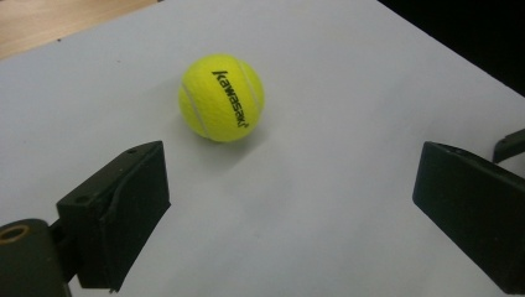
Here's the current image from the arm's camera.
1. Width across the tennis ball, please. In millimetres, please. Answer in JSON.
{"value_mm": 59}
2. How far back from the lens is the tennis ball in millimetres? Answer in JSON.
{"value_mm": 181}
